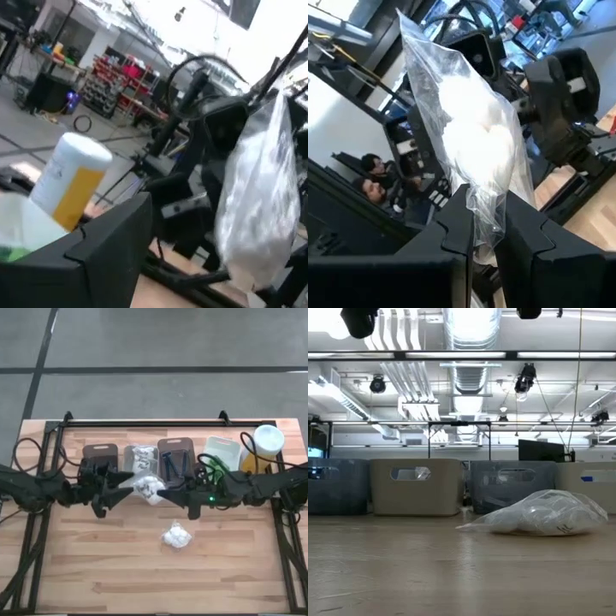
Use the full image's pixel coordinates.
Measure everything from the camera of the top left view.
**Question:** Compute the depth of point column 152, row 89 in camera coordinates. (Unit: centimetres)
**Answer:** 490.1 cm.

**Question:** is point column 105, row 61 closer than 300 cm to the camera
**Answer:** No.

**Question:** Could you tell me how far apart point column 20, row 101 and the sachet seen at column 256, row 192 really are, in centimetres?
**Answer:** 445.5 cm.

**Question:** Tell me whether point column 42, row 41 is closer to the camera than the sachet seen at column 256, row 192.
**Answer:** No.

